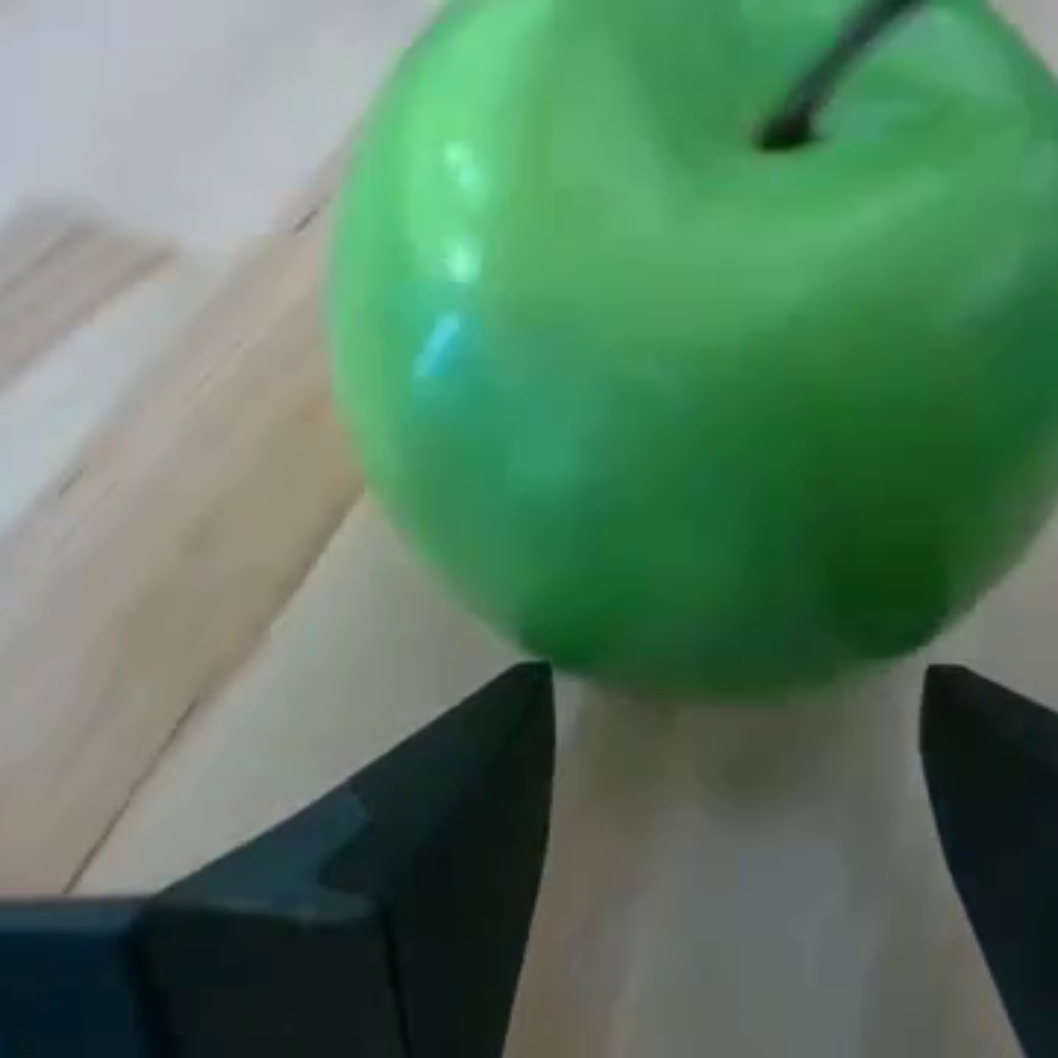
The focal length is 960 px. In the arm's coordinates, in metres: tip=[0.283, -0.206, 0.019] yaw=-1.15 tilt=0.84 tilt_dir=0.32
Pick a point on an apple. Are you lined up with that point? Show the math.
Apple: pixel (721, 268)
Going straight down, the gripper lands at: (743, 708)
Error right in the picture: about -0.011 m
Error up in the picture: about 0.020 m
Picture right, in the arm's axes = (cos(yaw), sin(yaw)) = (cos(-1.15), sin(-1.15)) = (0.408, -0.913)
Picture up, in the arm's axes = (-sin(yaw), cos(yaw)) = (0.913, 0.408)
Move = error right * picture right + error up * picture up = -0.011 * (0.408, -0.913) + 0.020 * (0.913, 0.408) = (0.014, 0.018) m
New position = tip + move = (0.283, -0.206) + (0.014, 0.018) = (0.297, -0.188) m
Distance to move = sqrt(0.014^2 + 0.018^2) = 0.023 m
Lined up (within 0.02 m)? 0.023 >= 0.02, so no
